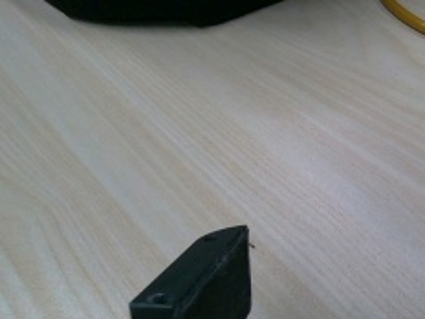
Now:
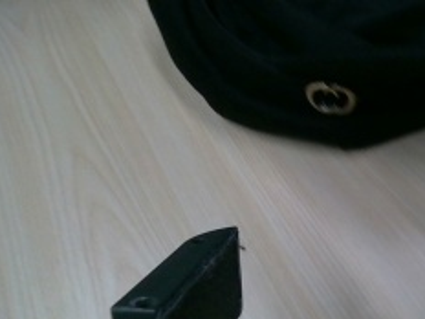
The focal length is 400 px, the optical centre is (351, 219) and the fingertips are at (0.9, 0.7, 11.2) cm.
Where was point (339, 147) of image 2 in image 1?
[195, 26]
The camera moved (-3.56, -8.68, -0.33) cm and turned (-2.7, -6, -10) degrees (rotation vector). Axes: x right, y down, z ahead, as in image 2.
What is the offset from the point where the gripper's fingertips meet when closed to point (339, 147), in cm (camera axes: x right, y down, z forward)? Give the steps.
Match in image 1: (195, 26)
Lens distortion: small
Corrected for the turn = (195, 26) rotated by (2.7, 6, 10) degrees = (275, -12)
Parallax in y = -12 - 147 = -159 px
Pixels from centre = -12 - 219 = -231 px
Depth = (focal length * move down - pixels from centre * move ahead) / parallax = (400 * (-8.68) - (-231) * (-0.33)) / (-159) = (-3472 - 76.23) / (-159) = -3548.23 / (-159) = 22.3 cm
Right of the camera = (x - centre x) * depth / focal length = (339 - 351) * 22.3 / 400 = -0.7 cm
Down from the camera = (y - centre y) * depth / focal length = (147 - 219) * 22.3 / 400 = -4.0 cm
Offset = (right, down, depth) - fingertips = (-0.7, -4.0, 22.3) - (0.9, 0.7, 11.2) = (-1.6, -4.7, 11.1) cm
Between the fingers? no
